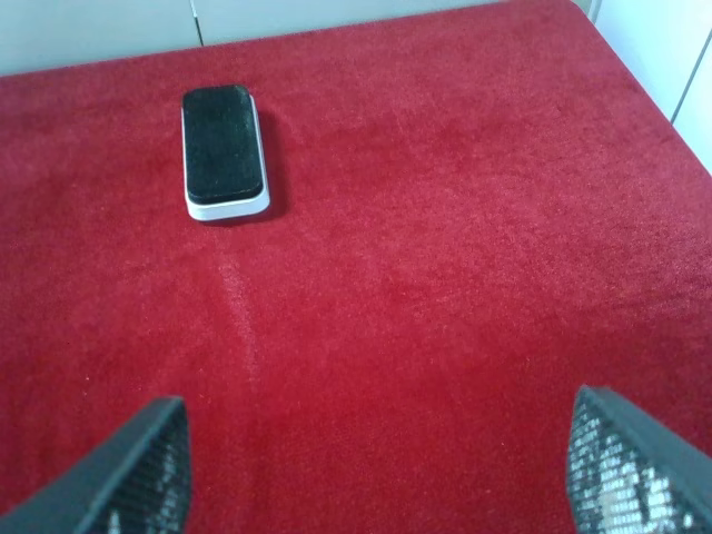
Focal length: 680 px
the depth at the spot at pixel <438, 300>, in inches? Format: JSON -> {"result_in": 18}
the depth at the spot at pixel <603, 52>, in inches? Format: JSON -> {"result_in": 25}
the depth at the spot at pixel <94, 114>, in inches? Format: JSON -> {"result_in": 23}
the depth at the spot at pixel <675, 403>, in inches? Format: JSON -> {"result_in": 16}
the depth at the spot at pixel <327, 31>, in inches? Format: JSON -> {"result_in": 26}
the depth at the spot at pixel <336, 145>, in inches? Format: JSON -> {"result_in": 22}
